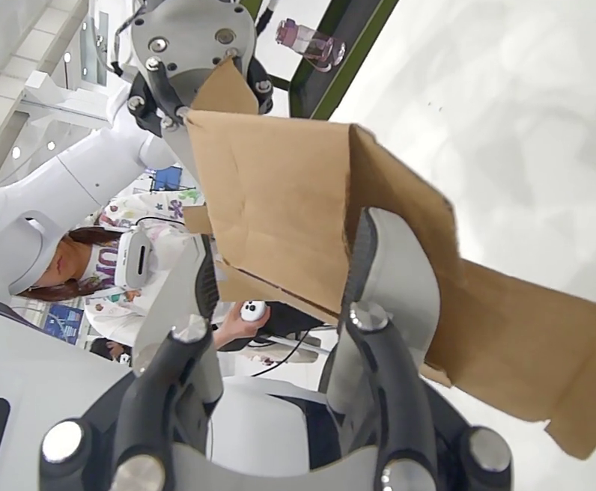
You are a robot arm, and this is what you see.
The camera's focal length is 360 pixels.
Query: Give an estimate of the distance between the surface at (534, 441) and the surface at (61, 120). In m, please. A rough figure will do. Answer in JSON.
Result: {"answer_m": 6.33}
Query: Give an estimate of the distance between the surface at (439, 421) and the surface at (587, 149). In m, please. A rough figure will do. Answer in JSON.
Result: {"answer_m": 0.27}
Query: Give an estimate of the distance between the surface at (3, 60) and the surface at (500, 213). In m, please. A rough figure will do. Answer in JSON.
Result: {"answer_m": 7.06}
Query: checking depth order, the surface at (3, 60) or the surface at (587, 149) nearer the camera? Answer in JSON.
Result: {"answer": "surface at (587, 149)"}
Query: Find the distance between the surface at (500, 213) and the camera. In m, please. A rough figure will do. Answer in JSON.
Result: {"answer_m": 0.31}
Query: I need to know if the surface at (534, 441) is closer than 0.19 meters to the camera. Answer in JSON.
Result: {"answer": false}
